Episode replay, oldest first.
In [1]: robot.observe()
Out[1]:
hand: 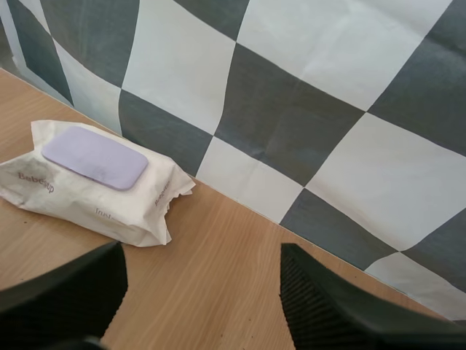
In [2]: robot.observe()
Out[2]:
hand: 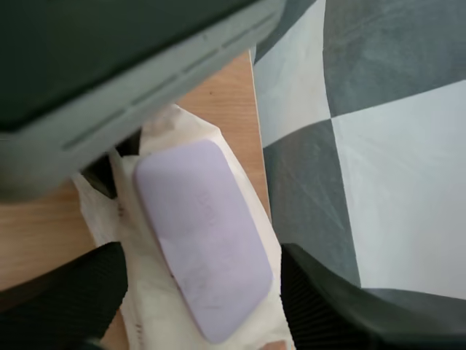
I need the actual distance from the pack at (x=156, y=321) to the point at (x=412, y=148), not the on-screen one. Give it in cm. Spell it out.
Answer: Twenty-two centimetres.
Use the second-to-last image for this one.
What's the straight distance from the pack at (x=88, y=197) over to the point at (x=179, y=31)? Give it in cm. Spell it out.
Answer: Twenty-three centimetres.
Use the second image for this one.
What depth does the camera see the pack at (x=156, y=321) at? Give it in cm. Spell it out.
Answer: Sixteen centimetres.
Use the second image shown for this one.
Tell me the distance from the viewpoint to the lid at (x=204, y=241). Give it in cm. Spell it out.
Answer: Seventeen centimetres.
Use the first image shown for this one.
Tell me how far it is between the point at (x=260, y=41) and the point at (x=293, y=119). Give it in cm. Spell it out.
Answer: Ten centimetres.
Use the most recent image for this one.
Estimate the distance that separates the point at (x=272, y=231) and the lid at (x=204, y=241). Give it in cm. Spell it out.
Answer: Six centimetres.
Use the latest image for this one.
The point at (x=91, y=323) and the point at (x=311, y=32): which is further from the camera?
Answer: The point at (x=311, y=32).
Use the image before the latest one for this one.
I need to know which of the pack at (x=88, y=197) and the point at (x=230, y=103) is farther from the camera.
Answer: The point at (x=230, y=103).
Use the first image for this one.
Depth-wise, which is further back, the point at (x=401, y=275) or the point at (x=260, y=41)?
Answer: The point at (x=401, y=275).
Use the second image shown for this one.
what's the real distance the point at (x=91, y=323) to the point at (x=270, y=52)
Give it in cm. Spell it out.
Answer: Thirty-five centimetres.
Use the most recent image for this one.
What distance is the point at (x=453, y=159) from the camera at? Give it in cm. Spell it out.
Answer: Twenty centimetres.
